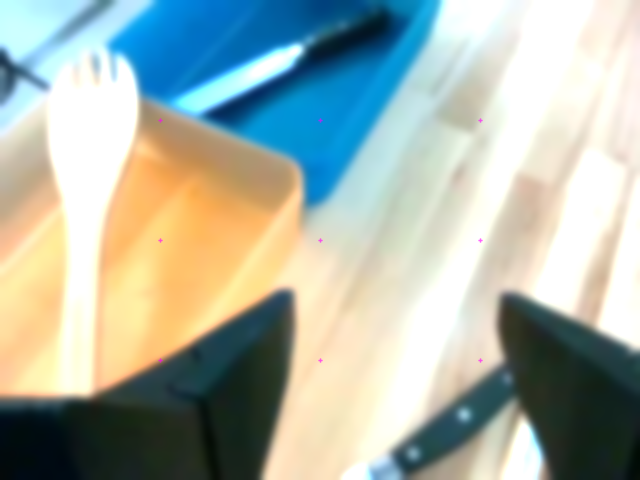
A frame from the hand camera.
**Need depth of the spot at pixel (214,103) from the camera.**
approx. 364 mm

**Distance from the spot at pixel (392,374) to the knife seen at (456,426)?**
approx. 48 mm

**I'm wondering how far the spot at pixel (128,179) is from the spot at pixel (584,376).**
approx. 344 mm

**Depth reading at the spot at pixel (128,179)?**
approx. 346 mm

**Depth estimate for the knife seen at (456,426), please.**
approx. 234 mm

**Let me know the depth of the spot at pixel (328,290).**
approx. 294 mm

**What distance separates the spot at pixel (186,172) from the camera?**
approx. 341 mm

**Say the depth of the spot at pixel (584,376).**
approx. 67 mm

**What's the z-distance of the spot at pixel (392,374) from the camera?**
approx. 265 mm

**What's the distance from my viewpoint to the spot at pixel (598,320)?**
approx. 271 mm

